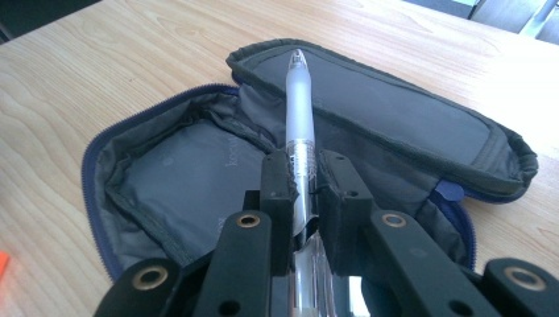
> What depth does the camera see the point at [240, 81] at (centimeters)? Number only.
23
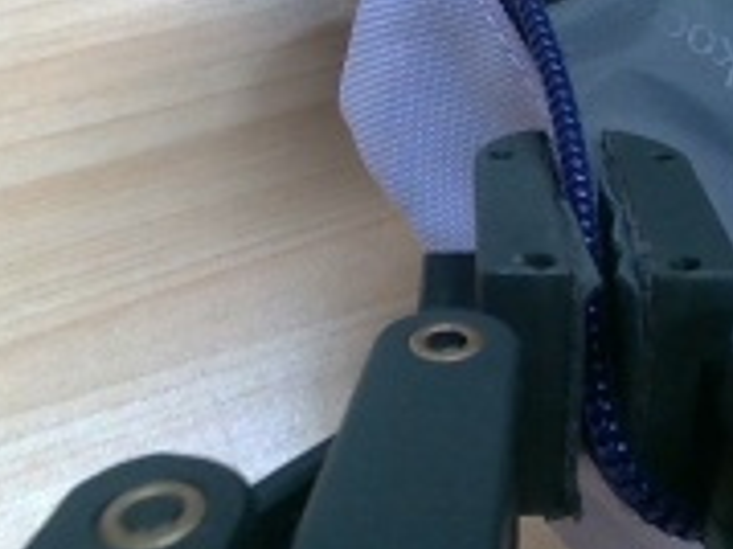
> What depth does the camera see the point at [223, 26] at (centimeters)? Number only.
23
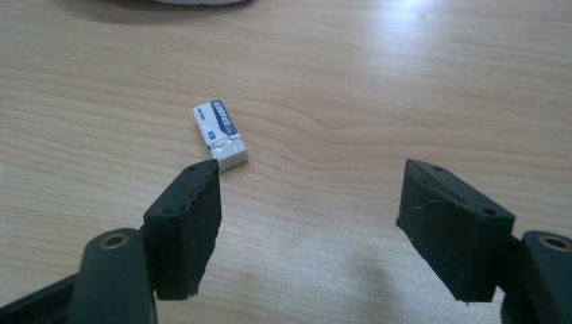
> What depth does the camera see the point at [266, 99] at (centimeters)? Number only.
18
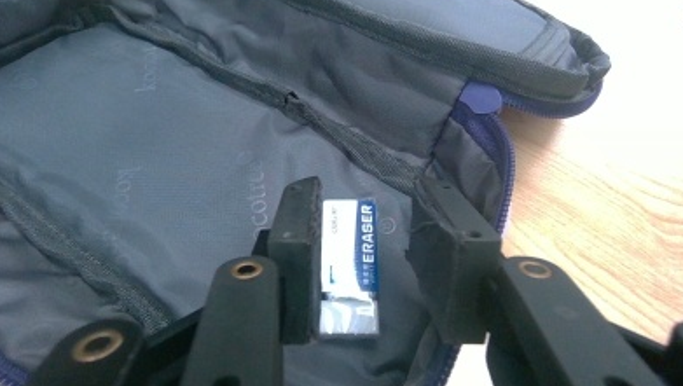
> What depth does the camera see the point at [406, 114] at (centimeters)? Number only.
14
